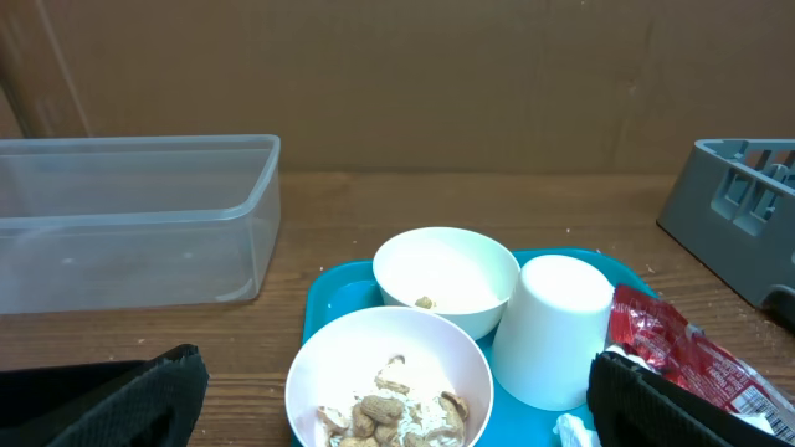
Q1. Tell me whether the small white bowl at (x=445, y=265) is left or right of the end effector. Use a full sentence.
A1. Horizontally, the small white bowl at (x=445, y=265) is offset from the gripper to the right.

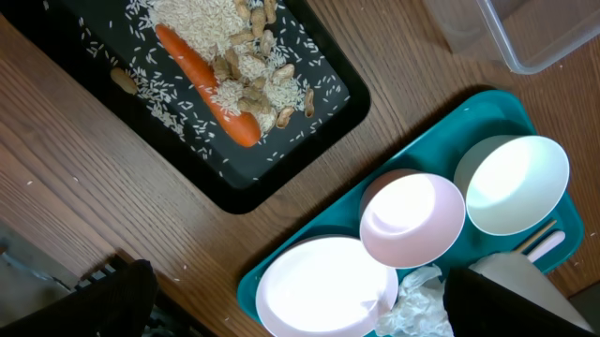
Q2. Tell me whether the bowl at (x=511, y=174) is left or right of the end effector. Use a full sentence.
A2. Horizontally, the bowl at (x=511, y=174) is offset from the gripper to the right.

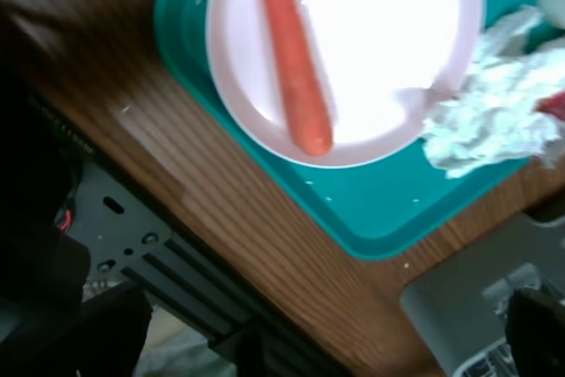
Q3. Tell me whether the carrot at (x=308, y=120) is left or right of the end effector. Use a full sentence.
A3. Horizontally, the carrot is offset from the gripper to the left.

